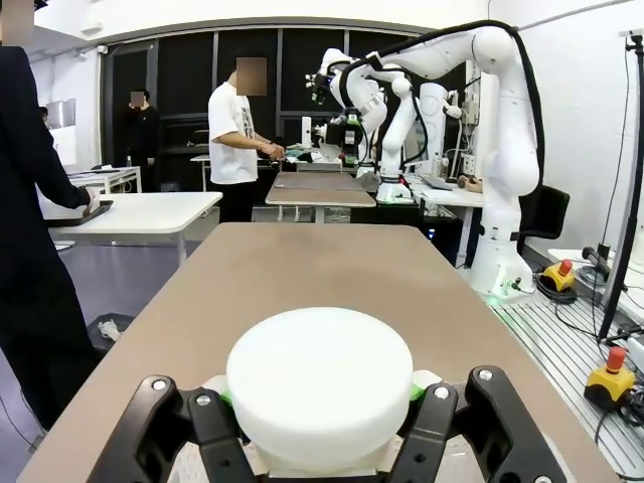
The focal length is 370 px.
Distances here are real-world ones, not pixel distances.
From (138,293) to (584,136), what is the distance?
3.898 metres

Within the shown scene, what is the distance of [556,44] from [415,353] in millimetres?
3686

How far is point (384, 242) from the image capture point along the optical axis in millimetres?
927

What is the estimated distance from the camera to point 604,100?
215.5 centimetres

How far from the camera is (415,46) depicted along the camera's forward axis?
827mm

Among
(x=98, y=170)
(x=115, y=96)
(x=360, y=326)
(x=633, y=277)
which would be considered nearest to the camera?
(x=360, y=326)

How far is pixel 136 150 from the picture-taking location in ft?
13.848

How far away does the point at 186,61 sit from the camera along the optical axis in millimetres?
4181

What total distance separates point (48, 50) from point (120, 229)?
4703 millimetres

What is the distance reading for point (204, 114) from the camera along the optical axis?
4.443 m

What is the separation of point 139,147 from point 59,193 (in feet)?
12.762

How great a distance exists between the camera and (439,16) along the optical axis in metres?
3.862

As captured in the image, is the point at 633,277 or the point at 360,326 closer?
the point at 360,326

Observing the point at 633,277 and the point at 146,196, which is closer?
the point at 633,277

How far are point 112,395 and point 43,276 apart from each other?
2.343ft

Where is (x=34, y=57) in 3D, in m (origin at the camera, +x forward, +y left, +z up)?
(3.478, 4.064, 2.696)

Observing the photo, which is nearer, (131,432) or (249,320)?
(131,432)

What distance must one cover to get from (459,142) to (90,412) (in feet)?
16.427

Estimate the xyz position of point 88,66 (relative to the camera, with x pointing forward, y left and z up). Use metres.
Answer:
(3.900, 3.246, 2.521)

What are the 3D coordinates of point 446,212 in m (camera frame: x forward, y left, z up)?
(2.698, -0.971, 0.269)

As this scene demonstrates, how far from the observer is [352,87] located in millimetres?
874

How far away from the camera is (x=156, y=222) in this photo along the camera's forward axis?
1.081 meters

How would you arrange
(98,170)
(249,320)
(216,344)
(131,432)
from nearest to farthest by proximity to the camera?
(131,432) < (216,344) < (249,320) < (98,170)
